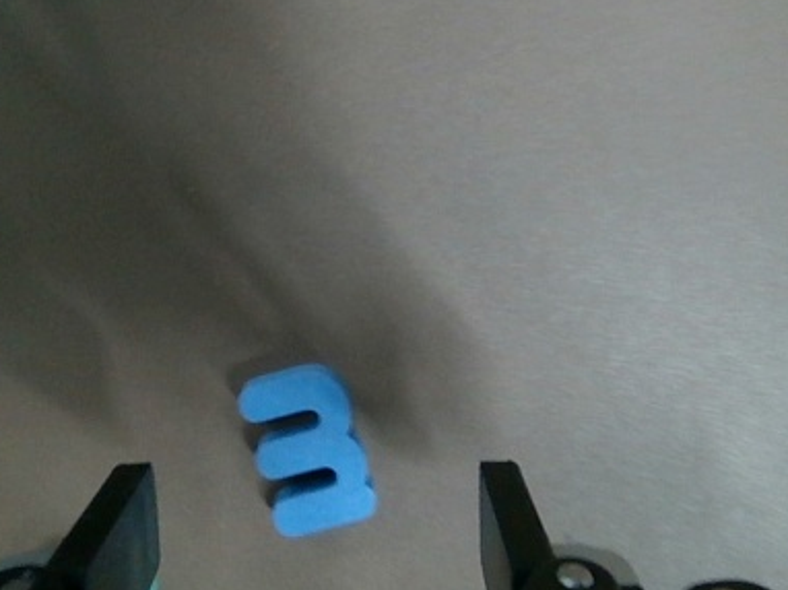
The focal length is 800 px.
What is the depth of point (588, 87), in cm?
18.4
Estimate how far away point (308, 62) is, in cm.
18.4
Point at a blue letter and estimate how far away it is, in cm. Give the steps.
Location: (310, 450)
Edge pixels: (284, 369), (332, 530)
Size in the image = sqrt((332 - 284)**2 + (530 - 369)**2) = 168 px
Actual size ~ 3.9 cm
Depth = focal length * actual size / size in the image = 800 * 3.9 / 168 = 18.6 cm
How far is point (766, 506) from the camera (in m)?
0.189
